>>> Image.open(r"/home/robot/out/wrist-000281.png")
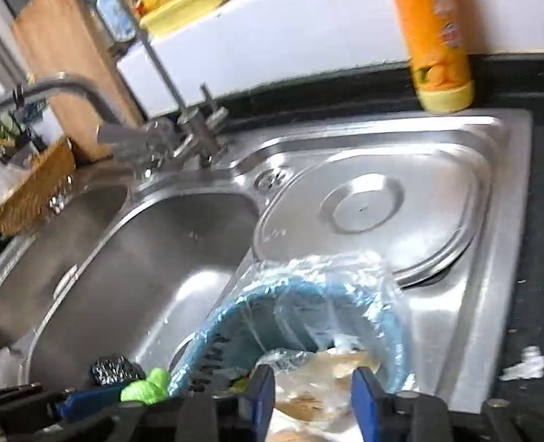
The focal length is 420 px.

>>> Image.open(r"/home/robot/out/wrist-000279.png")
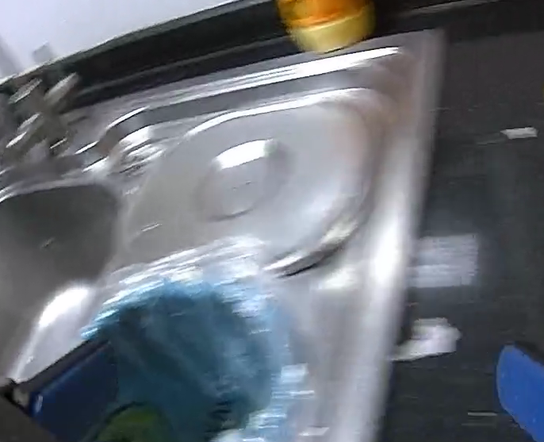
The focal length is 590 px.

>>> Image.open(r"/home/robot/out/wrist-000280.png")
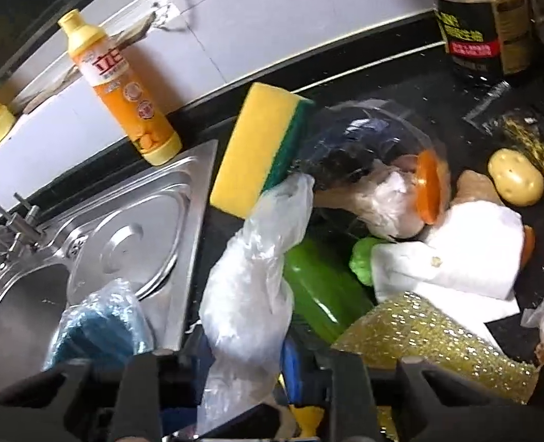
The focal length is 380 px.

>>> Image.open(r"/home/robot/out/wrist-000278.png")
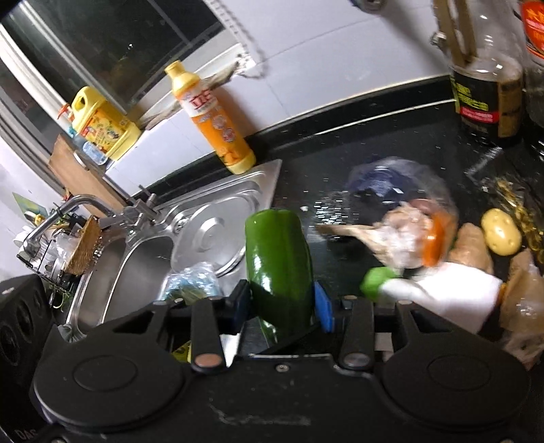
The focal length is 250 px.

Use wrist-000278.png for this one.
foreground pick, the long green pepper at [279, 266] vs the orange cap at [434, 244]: long green pepper
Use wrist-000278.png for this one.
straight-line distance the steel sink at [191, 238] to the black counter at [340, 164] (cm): 31.4
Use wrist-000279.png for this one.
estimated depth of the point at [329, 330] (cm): 30.5
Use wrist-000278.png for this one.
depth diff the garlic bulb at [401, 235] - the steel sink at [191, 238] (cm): -29.5
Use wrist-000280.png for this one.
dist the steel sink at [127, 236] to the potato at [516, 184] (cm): 43.9
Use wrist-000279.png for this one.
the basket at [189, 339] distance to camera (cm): 38.9
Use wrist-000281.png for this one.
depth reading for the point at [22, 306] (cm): 74.5
